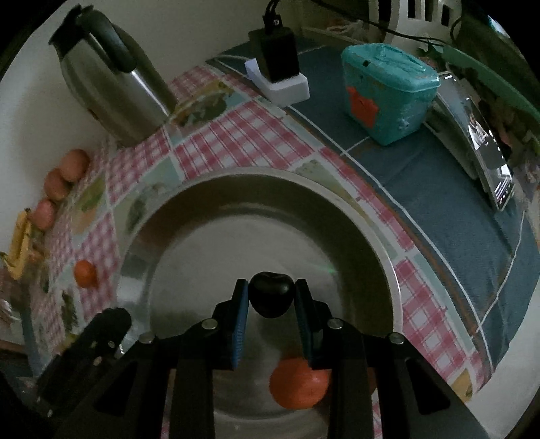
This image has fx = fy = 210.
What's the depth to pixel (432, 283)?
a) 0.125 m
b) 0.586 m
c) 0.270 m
a
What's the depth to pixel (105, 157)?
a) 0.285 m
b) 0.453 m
a
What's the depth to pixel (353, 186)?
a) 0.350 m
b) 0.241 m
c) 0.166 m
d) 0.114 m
c
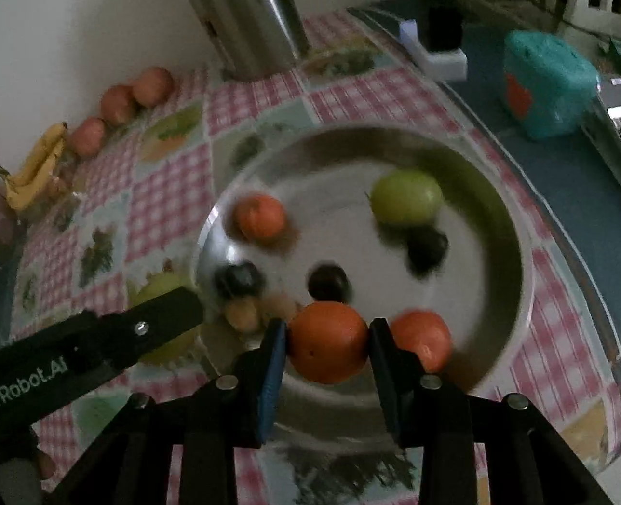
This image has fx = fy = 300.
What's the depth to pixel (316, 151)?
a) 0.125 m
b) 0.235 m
b
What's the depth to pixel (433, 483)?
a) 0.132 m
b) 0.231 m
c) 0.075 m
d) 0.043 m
d
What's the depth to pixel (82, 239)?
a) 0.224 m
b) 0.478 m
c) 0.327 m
c
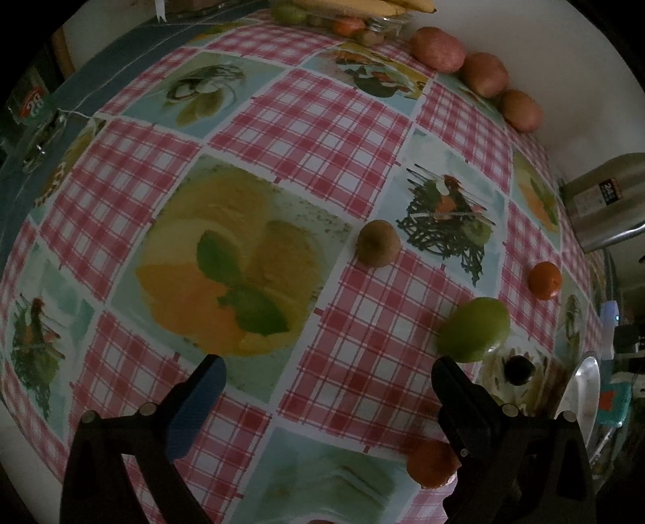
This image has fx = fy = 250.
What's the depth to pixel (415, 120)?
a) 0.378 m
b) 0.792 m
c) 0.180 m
c
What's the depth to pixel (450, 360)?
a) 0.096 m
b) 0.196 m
a
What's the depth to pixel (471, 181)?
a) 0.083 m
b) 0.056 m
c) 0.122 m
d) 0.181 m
d
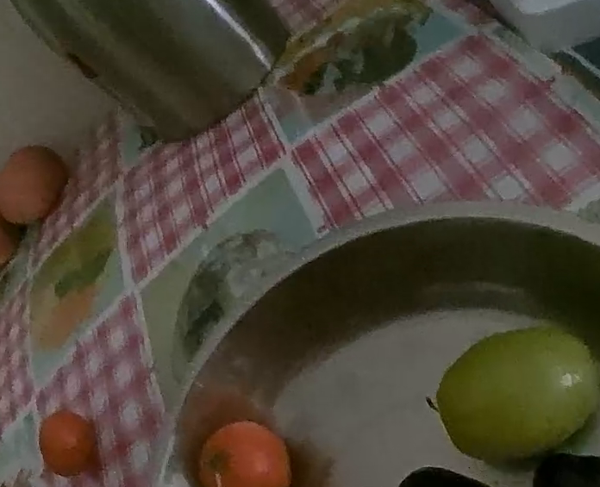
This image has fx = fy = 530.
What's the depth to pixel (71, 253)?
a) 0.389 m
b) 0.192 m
a
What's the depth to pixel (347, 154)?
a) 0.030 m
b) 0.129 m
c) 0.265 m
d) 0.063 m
c
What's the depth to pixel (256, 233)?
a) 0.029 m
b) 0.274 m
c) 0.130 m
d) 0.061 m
b
